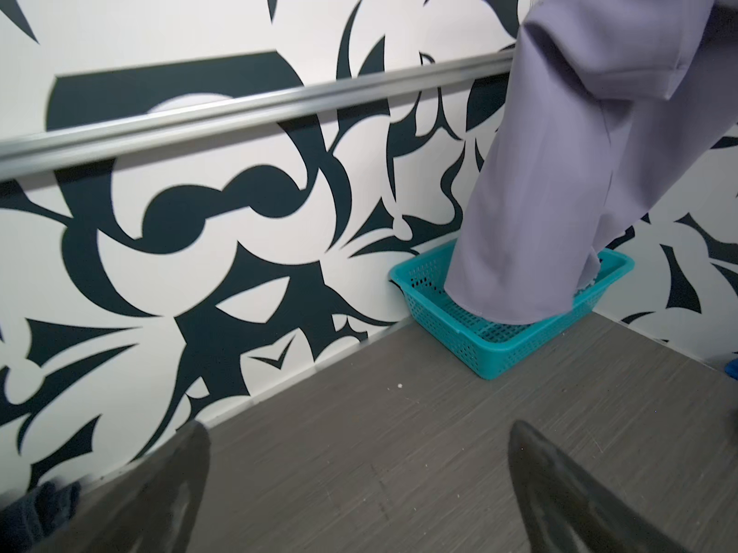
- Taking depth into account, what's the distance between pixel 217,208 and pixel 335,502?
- approx. 38.9 centimeters
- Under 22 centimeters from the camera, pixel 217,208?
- no
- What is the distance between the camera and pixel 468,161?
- approx. 63.6 centimeters
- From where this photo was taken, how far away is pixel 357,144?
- approx. 49.2 centimeters
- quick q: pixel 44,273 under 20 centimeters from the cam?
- no
